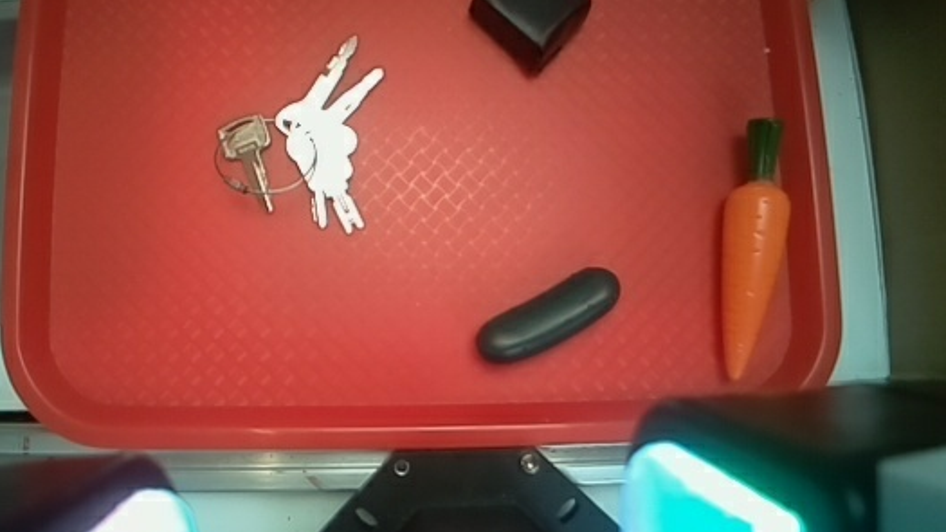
[request] Estimate the physical length of the dark oblong capsule at pixel column 548, row 314 from the picture.
[reply] 7.6 centimeters
[request] To pick up the dark oblong capsule at pixel column 548, row 314, how wide is it across?
[reply] 2.5 centimeters
[request] Estimate how far from the lens the black block at pixel column 530, row 4 is.
[reply] 29.4 centimeters
[request] The red tray at pixel column 411, row 381 and the carrot at pixel column 752, row 258: distance?
[reply] 18.0 centimeters
[request] How far does the carrot at pixel column 752, row 258 lie from the point of view of this shot?
[reply] 29.0 centimeters
